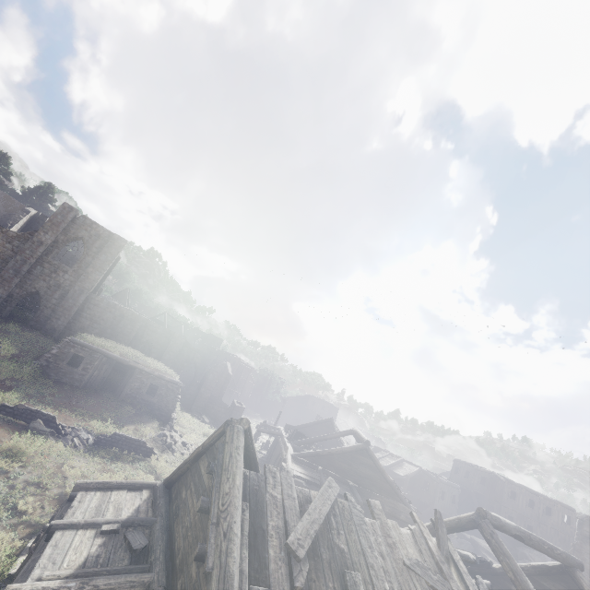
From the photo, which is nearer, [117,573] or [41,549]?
[117,573]

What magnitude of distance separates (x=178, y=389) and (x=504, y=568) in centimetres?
2142

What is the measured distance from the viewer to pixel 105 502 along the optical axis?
8414 millimetres

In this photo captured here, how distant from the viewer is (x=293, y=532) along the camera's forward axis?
566 centimetres

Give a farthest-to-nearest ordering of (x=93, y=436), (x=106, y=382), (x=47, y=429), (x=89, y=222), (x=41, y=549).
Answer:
(x=89, y=222)
(x=106, y=382)
(x=93, y=436)
(x=47, y=429)
(x=41, y=549)

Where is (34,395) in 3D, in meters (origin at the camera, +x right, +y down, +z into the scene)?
(-15.04, 5.77, 17.03)

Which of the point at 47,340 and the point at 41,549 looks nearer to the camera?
the point at 41,549

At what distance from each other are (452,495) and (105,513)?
38815 mm

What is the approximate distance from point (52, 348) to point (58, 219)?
513 inches

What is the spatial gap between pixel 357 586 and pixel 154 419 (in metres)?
20.0

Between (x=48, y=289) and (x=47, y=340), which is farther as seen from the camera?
(x=48, y=289)

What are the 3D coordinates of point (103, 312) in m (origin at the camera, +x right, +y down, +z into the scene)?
(-18.33, 1.72, 28.27)

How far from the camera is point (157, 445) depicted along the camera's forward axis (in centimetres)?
1873

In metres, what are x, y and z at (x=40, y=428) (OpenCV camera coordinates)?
(-12.60, 6.59, 14.59)

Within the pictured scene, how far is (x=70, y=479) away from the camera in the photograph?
12.9 meters

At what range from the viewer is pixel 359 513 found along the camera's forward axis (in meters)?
7.19

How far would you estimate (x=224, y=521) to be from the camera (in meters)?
5.07

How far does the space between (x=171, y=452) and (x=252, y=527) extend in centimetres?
1616

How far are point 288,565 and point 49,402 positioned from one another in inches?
732

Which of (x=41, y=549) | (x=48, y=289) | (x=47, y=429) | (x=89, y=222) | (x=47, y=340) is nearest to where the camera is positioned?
(x=41, y=549)

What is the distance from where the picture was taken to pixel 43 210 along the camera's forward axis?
6669 cm

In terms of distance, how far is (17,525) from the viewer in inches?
393

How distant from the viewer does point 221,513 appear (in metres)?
5.19
